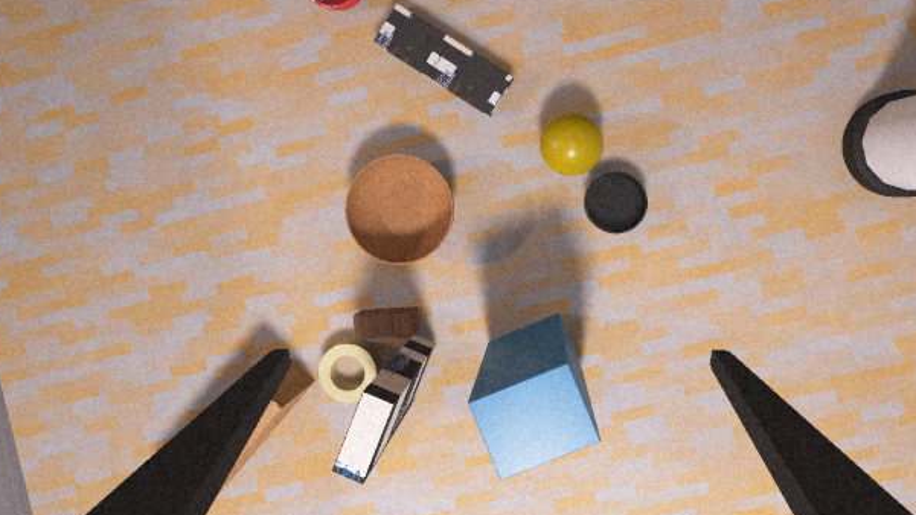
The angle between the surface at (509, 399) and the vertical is 90 deg.
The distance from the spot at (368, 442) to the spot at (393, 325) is 134 millimeters.
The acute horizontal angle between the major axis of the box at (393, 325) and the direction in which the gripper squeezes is 4 deg.
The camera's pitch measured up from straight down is 10 deg.
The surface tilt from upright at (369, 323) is 89 deg.
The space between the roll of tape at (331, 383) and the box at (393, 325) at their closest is 7 millimeters.
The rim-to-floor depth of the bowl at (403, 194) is 36 millimeters.
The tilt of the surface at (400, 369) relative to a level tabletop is 90 deg.
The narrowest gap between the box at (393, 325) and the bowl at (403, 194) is 44 millimeters.
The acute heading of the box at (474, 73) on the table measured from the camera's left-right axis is 33 deg.
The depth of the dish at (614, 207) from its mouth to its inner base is 13 millimeters.
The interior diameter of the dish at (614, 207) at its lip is 50 millimeters.
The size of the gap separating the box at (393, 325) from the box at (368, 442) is 4 millimeters.
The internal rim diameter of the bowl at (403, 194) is 91 millimeters.
